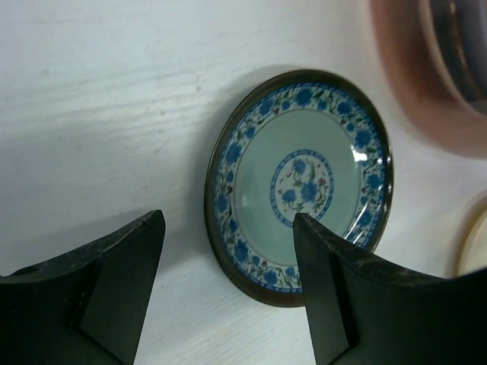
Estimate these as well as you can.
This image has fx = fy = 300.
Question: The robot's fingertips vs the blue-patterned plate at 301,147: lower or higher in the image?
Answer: In the image, the robot's fingertips appear lower than the blue-patterned plate at 301,147.

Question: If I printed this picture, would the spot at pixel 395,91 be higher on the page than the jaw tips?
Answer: Yes.

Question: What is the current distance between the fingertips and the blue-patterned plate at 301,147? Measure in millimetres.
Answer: Around 77 mm, I'd say.

